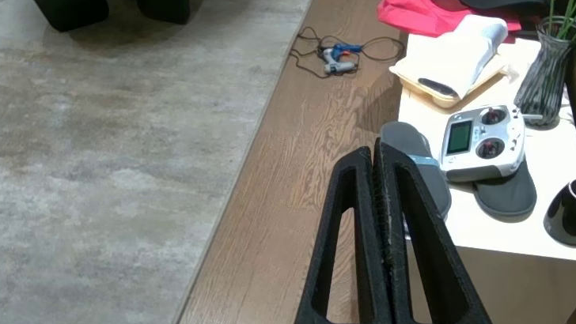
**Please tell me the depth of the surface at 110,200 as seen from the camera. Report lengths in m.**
1.518 m

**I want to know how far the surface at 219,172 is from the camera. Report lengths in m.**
1.570 m

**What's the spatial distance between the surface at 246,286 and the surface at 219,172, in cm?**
41.1 cm

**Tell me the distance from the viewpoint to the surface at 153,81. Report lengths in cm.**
191.8 cm

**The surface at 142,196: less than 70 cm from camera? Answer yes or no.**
no

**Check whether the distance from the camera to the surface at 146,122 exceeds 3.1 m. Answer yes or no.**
no

